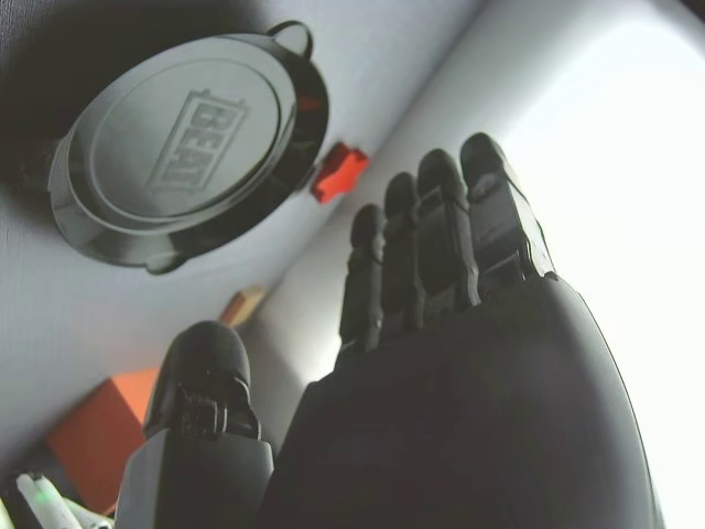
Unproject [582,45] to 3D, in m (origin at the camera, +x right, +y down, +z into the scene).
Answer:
(0.156, -0.171, 0.263)

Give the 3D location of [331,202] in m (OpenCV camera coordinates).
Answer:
(-0.040, -0.069, 0.340)

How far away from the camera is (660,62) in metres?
0.255

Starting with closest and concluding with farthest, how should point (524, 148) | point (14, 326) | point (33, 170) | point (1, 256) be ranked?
1. point (33, 170)
2. point (1, 256)
3. point (14, 326)
4. point (524, 148)

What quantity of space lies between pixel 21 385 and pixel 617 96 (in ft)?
1.560

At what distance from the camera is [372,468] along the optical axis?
66 millimetres

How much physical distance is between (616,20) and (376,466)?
338 millimetres

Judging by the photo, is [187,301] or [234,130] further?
[187,301]

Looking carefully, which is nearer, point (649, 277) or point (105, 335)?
point (105, 335)

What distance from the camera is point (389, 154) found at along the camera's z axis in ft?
1.075

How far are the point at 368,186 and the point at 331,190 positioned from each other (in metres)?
0.059

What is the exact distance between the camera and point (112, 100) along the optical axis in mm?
134

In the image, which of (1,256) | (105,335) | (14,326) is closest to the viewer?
(1,256)

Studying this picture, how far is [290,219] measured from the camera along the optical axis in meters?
0.311

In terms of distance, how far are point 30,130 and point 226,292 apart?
233 millimetres

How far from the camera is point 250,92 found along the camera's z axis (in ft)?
0.576

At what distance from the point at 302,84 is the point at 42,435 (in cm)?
38.0

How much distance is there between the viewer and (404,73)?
0.855 ft

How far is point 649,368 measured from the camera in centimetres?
32.8

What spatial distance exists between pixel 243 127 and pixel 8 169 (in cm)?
10.2

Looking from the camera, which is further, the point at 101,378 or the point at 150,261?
the point at 101,378

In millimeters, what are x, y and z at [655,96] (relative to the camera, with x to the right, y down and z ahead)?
(211, -133, 262)

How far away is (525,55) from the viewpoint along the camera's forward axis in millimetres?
274
